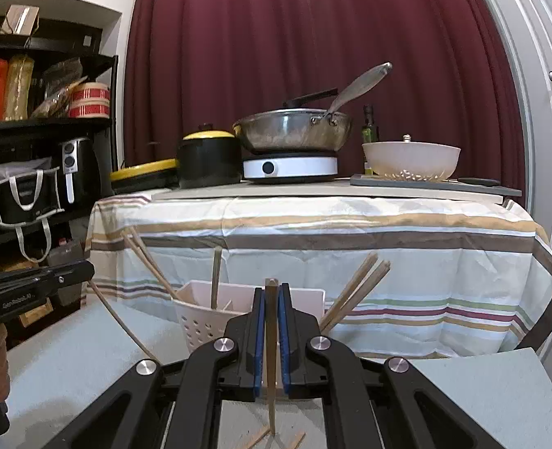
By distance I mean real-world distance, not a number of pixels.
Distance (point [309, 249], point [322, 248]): 2.4 centimetres
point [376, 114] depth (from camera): 81.2 centimetres
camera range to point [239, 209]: 50.7 centimetres
